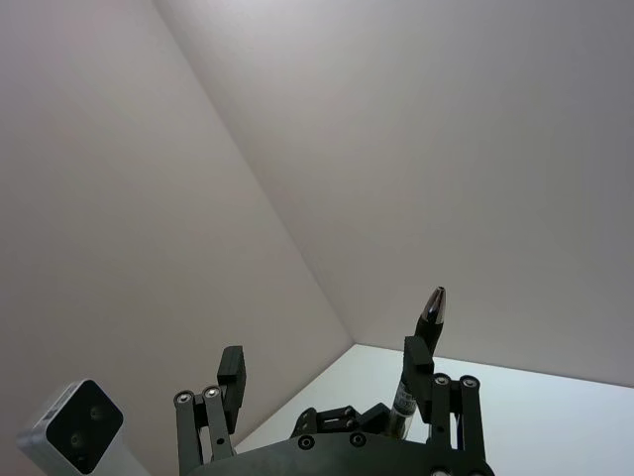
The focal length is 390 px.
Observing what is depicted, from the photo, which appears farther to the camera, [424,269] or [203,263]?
[203,263]

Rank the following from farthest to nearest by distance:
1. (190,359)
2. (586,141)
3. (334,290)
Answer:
(334,290) → (190,359) → (586,141)

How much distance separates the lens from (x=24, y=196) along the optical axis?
0.712 meters

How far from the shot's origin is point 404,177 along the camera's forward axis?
1.846ft

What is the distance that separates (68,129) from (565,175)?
2.727ft

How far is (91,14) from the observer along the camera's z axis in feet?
2.583

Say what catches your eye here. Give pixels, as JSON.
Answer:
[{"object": "pen", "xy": [429, 322]}]

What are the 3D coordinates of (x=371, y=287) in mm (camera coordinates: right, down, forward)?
(114, 99, 792)

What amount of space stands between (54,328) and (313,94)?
63.0cm

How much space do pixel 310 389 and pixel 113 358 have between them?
425 millimetres

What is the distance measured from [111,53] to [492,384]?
3.101 feet

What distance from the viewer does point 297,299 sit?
3.110 ft

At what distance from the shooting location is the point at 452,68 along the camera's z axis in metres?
0.423

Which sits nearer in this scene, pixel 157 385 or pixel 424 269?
pixel 424 269

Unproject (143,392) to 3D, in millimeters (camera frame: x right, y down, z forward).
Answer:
(-346, 308, 775)

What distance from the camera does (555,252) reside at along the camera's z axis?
445 millimetres

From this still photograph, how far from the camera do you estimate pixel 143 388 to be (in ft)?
2.544

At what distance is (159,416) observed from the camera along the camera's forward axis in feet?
2.578
